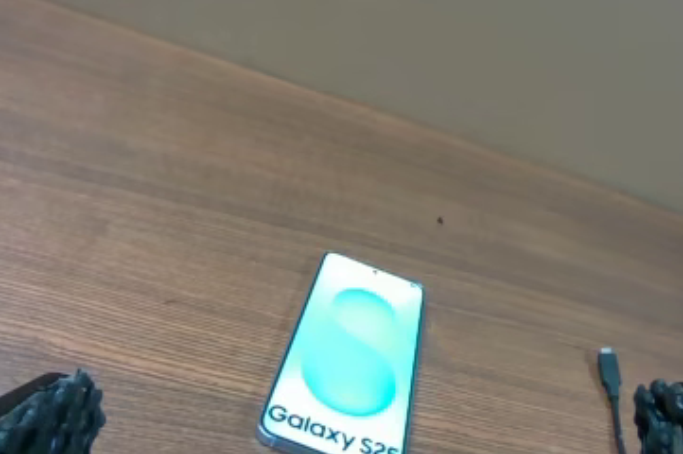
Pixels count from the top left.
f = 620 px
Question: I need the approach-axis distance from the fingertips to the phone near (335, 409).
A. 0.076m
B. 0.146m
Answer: B

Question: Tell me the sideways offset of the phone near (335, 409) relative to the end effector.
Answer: 0.020m left.

